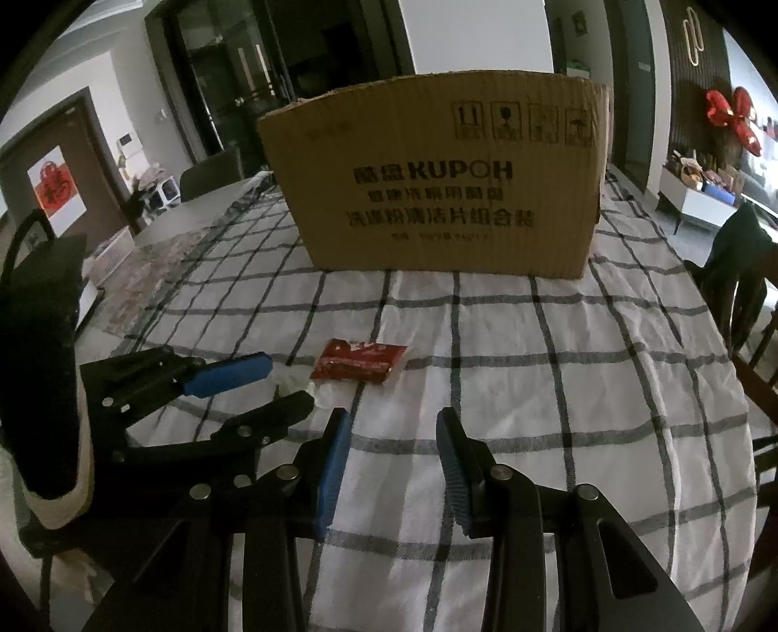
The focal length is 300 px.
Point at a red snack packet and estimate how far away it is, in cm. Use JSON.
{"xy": [371, 363], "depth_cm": 16.7}
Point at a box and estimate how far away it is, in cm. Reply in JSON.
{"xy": [479, 169], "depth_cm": 15.6}
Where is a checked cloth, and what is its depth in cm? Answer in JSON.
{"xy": [603, 380], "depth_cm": 14.4}
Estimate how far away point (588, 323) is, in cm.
17.2
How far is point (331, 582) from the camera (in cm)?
10.3
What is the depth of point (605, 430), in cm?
12.6
